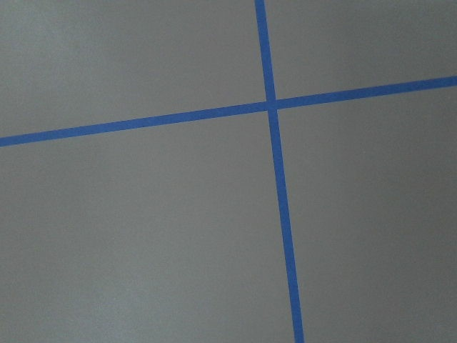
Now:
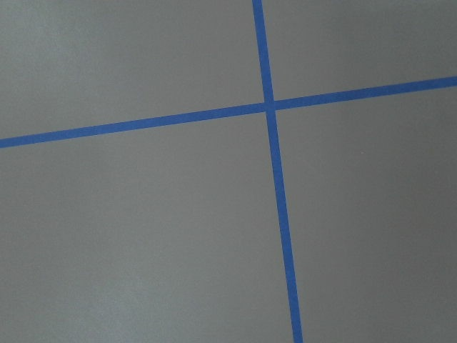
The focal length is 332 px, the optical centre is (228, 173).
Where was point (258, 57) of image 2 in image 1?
[260, 56]
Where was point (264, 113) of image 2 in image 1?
[266, 112]
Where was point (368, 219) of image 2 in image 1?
[370, 219]
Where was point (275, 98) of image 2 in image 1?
[277, 97]
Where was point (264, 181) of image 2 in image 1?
[266, 180]
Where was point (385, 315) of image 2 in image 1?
[387, 314]
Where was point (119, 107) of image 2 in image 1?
[121, 106]
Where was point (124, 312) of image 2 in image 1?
[125, 311]
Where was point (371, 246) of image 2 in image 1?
[373, 245]
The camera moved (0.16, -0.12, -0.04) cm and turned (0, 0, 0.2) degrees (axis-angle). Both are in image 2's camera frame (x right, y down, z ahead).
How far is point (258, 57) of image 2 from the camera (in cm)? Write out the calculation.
Same point in image 1: (260, 56)
Lens distortion: small
With the camera's turn undone = (260, 56) rotated by (0, 0, -0.2) degrees = (260, 56)
Disparity in x = 260 − 258 = 2 px, too small to triangulate
Depth ≈ 35.3 cm
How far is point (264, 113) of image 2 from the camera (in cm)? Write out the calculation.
Same point in image 1: (266, 112)
Lens distortion: small
With the camera's turn undone = (266, 112) rotated by (0, 0, -0.2) degrees = (266, 112)
Disparity in x = 266 − 264 = 2 px, too small to triangulate
Depth ≈ 35.5 cm
